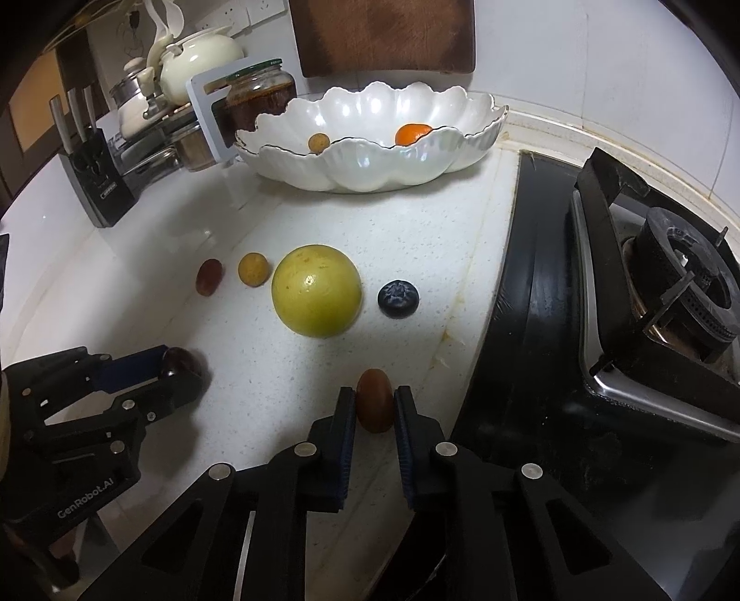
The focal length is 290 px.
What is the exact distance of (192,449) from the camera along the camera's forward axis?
0.406 feet

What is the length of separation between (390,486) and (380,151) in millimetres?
187

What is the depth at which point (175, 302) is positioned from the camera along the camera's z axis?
194 mm

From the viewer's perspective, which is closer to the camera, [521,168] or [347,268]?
[347,268]

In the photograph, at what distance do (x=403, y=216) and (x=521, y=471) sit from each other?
19.4cm

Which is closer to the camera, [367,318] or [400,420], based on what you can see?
[400,420]

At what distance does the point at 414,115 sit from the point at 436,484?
407mm

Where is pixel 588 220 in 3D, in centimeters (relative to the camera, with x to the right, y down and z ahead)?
(14.6, -6.6, 14.4)

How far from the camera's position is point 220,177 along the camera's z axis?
13.42 inches

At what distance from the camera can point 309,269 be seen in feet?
0.421

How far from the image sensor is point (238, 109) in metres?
0.278

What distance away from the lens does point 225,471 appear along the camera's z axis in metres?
0.062

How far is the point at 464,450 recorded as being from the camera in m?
0.074

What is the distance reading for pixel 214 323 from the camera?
0.174 m

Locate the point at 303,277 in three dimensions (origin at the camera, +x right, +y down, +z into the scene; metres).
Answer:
(-0.032, -0.019, 0.128)

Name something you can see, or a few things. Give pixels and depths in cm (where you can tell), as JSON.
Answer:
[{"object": "blueberry", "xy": [398, 299], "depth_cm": 15.0}, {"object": "black gas stove", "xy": [648, 277]}, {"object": "small reddish-brown oval fruit", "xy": [374, 400], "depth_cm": 11.5}, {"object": "wooden board", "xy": [386, 34]}, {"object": "green lid", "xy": [257, 68]}, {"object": "knife block", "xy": [99, 184]}]

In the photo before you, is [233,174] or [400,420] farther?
[233,174]

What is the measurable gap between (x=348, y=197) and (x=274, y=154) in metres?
0.084
